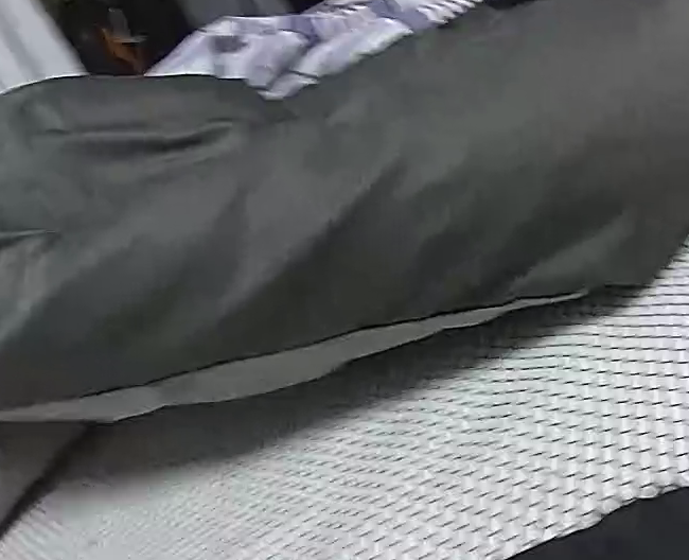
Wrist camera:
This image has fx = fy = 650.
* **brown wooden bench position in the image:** no brown wooden bench in this image
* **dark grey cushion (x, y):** (x=297, y=202)
